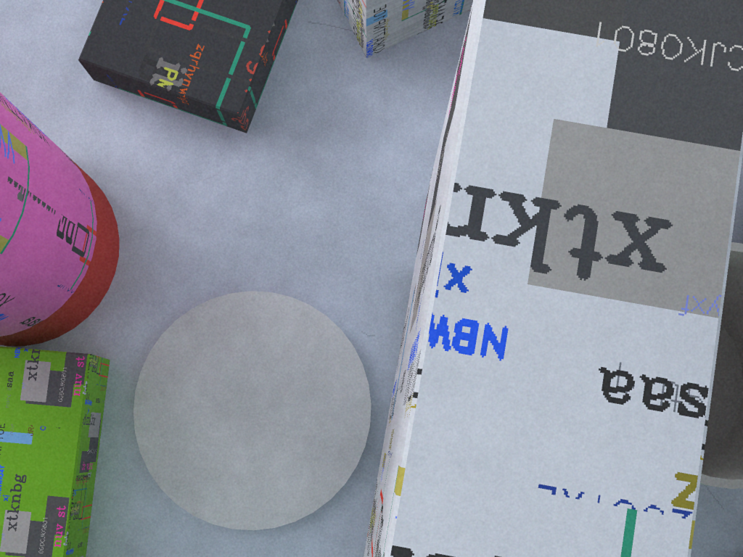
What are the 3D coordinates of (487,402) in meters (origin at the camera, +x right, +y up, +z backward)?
(0.021, -0.022, -0.190)

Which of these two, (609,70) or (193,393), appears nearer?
(609,70)

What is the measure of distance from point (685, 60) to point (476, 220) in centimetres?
5.1

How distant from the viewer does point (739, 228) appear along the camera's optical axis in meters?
0.424

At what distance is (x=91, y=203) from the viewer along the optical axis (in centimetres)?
42.5

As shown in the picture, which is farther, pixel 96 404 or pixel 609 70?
pixel 96 404

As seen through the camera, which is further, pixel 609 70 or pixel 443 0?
pixel 443 0

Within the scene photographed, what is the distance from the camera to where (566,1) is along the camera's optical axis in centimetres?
20.2

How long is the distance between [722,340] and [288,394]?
19.1cm

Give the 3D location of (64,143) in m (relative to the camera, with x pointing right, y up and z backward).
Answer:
(-0.139, 0.061, -0.476)

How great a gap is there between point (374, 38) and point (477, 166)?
0.918ft

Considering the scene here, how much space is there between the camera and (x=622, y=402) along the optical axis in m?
0.190

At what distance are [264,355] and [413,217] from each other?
0.090m

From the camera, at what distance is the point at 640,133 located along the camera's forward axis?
0.198 metres

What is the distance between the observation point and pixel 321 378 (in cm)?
45.6

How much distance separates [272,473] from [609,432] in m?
0.280

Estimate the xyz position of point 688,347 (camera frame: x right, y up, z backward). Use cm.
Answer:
(5.8, -1.2, -19.2)

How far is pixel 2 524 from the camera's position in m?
0.418

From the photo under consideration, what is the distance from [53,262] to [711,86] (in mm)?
263

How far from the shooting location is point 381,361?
46.2 cm

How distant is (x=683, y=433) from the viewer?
18.9 cm
